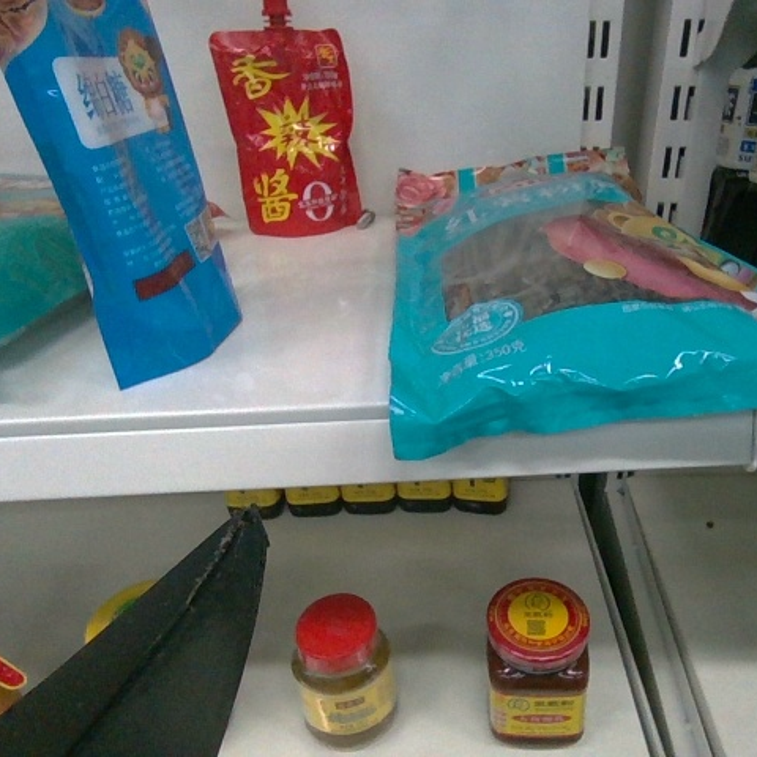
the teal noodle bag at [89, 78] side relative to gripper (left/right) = Left
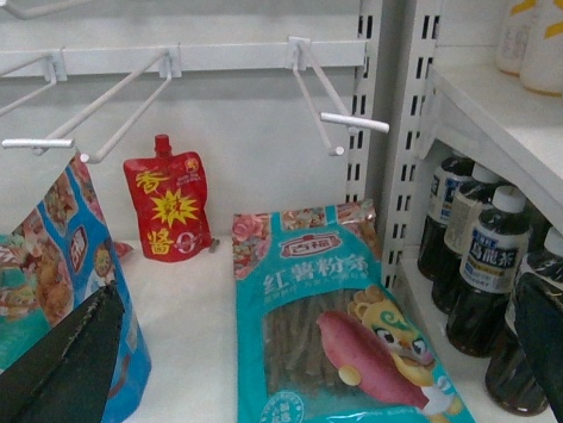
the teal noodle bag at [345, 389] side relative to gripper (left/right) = Right
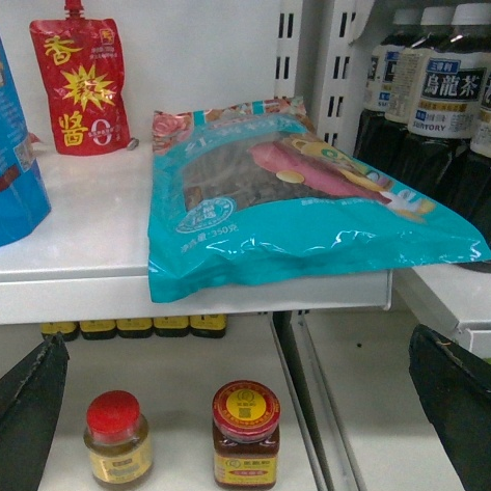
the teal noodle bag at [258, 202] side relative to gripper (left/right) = Right
